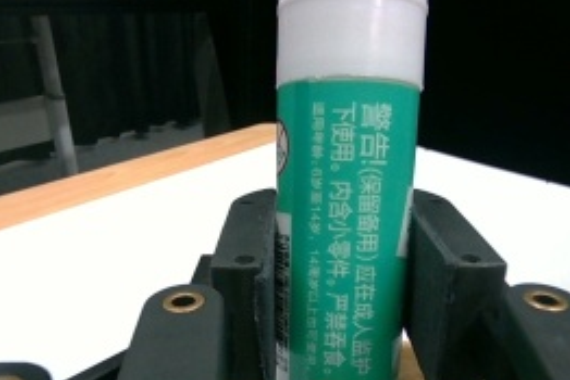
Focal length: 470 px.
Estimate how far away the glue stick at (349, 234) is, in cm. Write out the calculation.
Physical size ~ 2.5 cm
Edges: (277, 234), (407, 235)
Apparent size = sqrt((407 - 277)**2 + (235 - 234)**2) = 130 px
Distance from the camera = focal length * physical size / apparent size = 470 * 2.5 / 130 = 9.0 cm
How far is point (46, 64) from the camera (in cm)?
149.0
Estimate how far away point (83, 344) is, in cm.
22.7
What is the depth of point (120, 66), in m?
2.163
